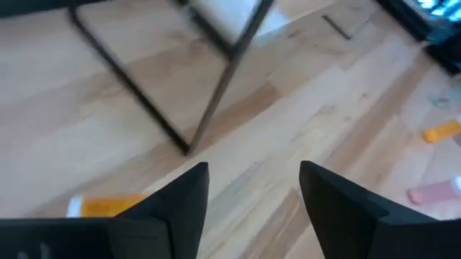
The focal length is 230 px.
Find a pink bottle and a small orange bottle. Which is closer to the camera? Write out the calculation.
Pink bottle: pixel (444, 191), depth ≈ 28.4 cm
Small orange bottle: pixel (445, 130), depth ≈ 37.2 cm
Compare the depths: 28.4 < 37.2
Answer: pink bottle
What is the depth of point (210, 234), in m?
0.21
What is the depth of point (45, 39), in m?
0.24
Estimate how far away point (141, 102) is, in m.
0.25
